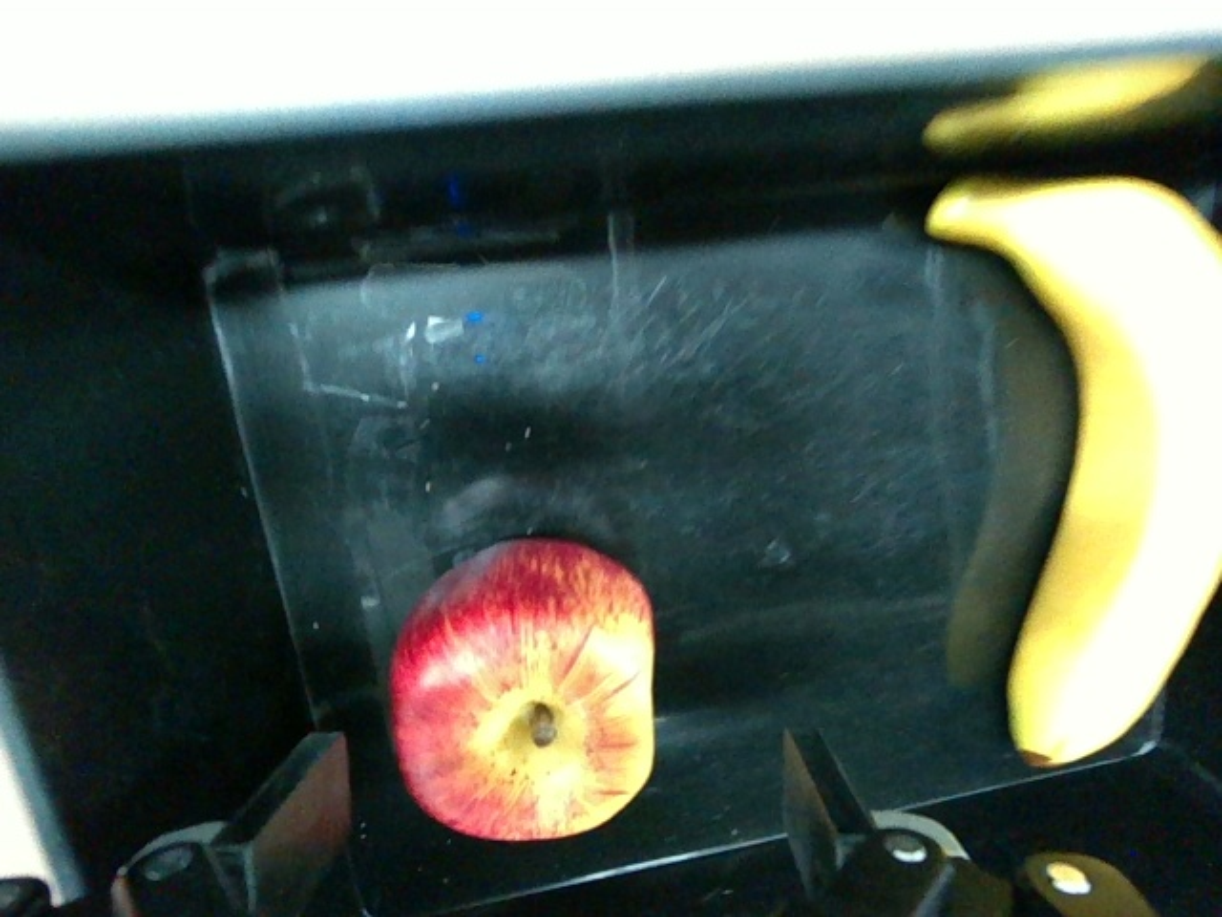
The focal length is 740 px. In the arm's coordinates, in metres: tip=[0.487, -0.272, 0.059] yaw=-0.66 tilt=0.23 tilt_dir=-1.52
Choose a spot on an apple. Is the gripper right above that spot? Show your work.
Apple: at (524, 654)
Where the gripper would land: (568, 734)
Gap right in the picture ≈ -0.009 m
Gap up in the picture ≈ 0.020 m
Picture right, in the arm's axes = (cos(yaw), sin(yaw)) = (cos(-0.66), sin(-0.66)) = (0.790, -0.613)
Picture up, in the arm's axes = (-sin(yaw), cos(yaw)) = (0.613, 0.790)
Move = gap right × picture right + gap up × picture up = -0.009 × (0.790, -0.613) + 0.020 × (0.613, 0.790) = (0.005, 0.021) m
New position = tip + move = (0.487, -0.272) + (0.005, 0.021) = (0.492, -0.251) m
Length of the move = √(0.005² + 0.021²) = 0.022 m
Lined up (within 0.02 m)? 0.022 ≥ 0.02, so no
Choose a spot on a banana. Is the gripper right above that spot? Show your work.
Banana: at (1121, 262)
Where the gripper would land: (568, 734)
Gap right in the picture ≈ 0.165 m
Gap up in the picture ≈ 0.101 m
Picture right, in the arm's axes = (cos(yaw), sin(yaw)) = (cos(-0.66), sin(-0.66)) = (0.790, -0.613)
Picture up, in the arm's axes = (-sin(yaw), cos(yaw)) = (0.613, 0.790)
Move = gap right × picture right + gap up × picture up = 0.165 × (0.790, -0.613) + 0.101 × (0.613, 0.790) = (0.192, -0.021) m
New position = tip + move = (0.487, -0.272) + (0.192, -0.021) = (0.679, -0.293) m
Length of the move = √(0.192² + (-0.021)²) = 0.193 m
Lined up (within 0.02 m)? 0.193 ≥ 0.02, so no
